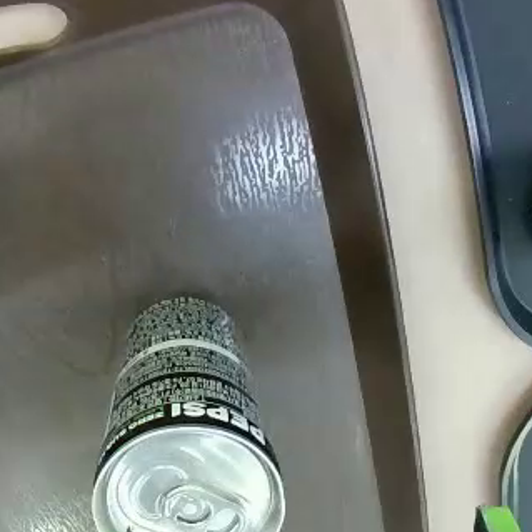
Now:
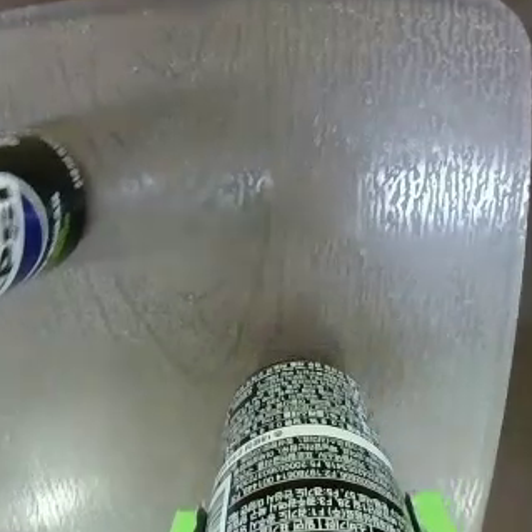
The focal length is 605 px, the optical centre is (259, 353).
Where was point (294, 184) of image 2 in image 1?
[122, 201]
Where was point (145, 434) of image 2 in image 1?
[66, 429]
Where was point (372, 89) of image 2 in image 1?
[163, 109]
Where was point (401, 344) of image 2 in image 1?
[244, 303]
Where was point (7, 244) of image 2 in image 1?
out of view
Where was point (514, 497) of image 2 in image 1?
[385, 406]
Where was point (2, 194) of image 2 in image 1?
out of view
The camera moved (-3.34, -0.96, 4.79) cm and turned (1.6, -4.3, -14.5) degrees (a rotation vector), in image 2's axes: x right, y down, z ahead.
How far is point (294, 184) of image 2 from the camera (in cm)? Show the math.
Match in image 1: (122, 201)
Lens distortion: too large to triangulate
Estimated depth ≈ 19.4 cm
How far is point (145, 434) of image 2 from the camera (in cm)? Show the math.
Match in image 1: (66, 429)
Lens distortion: too large to triangulate
Estimated depth ≈ 23.4 cm
